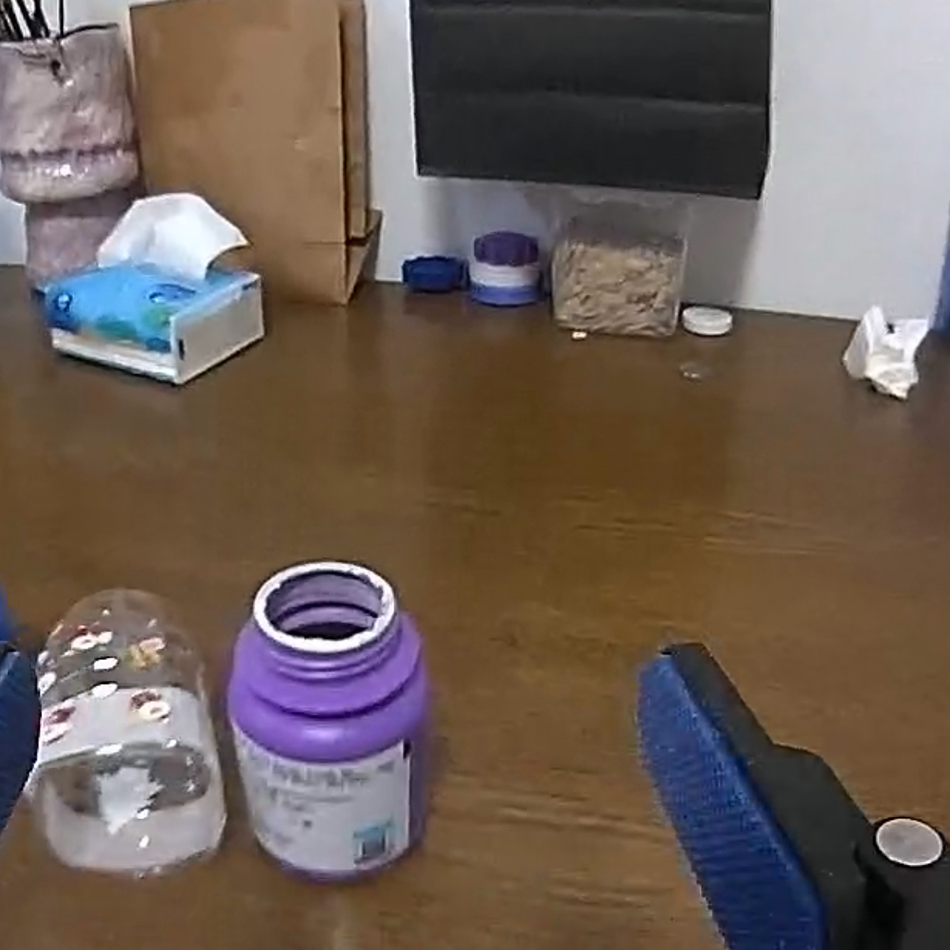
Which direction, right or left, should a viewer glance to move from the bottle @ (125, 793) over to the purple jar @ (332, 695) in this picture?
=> right
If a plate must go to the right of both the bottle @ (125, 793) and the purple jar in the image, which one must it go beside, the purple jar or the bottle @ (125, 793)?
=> the purple jar
